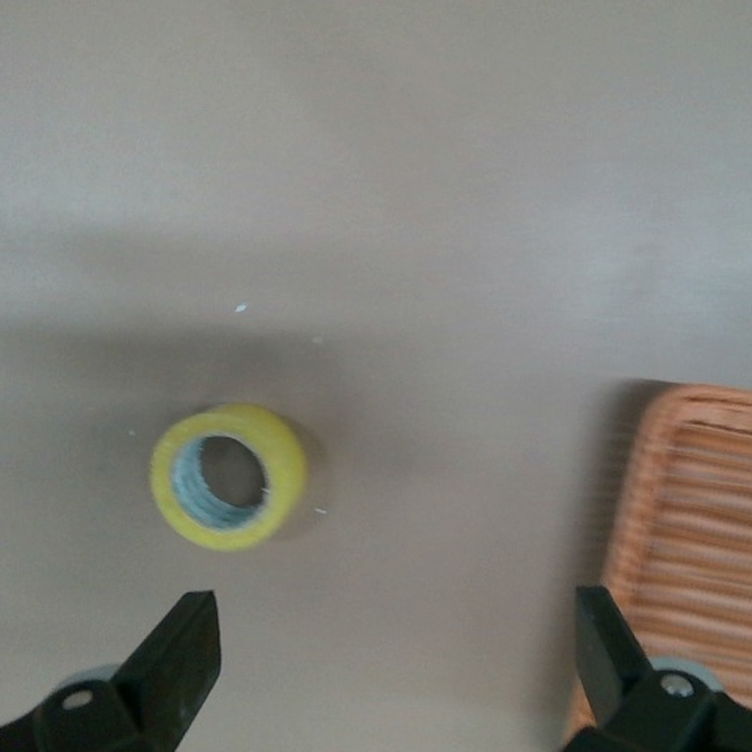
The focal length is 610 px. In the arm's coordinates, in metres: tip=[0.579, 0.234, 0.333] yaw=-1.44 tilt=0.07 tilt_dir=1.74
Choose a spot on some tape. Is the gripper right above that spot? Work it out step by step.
Tape: pixel (220, 525)
Going straight down, the gripper lands at: (447, 403)
Gap right in the picture ≈ -0.182 m
Gap up in the picture ≈ -0.093 m
Picture right, in the arm's axes = (cos(yaw), sin(yaw)) = (cos(-1.44), sin(-1.44)) = (0.130, -0.991)
Picture up, in the arm's axes = (-sin(yaw), cos(yaw)) = (0.991, 0.130)
Move = gap right * picture right + gap up * picture up = -0.182 * (0.130, -0.991) + (-0.093) * (0.991, 0.130) = (-0.116, 0.168) m
New position = tip + move = (0.579, 0.234) + (-0.116, 0.168) = (0.463, 0.402) m
Distance to move = sqrt((-0.116)^2 + 0.168^2) = 0.204 m
Lined up (within 0.02 m)? 0.204 >= 0.02, so no
